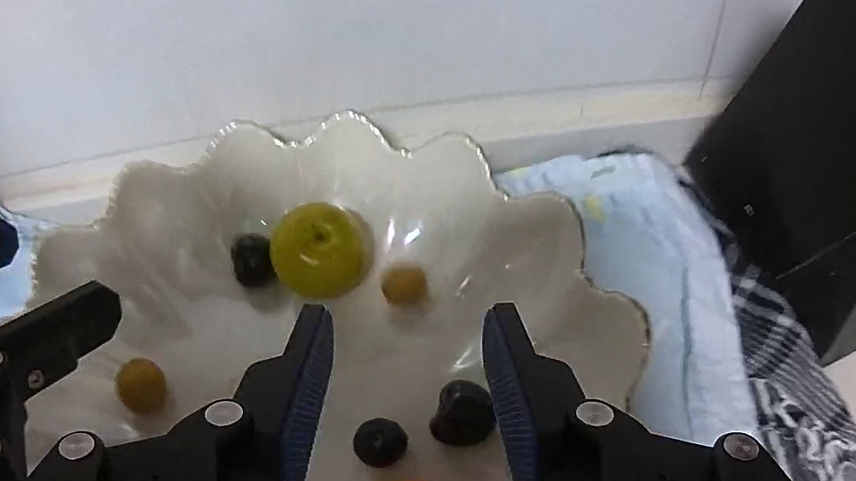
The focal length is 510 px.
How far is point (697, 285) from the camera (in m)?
0.230
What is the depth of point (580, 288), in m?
0.195
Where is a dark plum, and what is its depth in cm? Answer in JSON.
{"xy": [250, 260], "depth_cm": 25.3}
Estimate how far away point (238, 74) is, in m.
0.263
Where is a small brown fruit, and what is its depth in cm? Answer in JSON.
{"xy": [404, 284], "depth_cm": 24.6}
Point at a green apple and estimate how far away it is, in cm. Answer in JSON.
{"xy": [315, 250], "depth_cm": 23.4}
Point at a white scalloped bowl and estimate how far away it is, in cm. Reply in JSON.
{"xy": [598, 313], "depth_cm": 18.4}
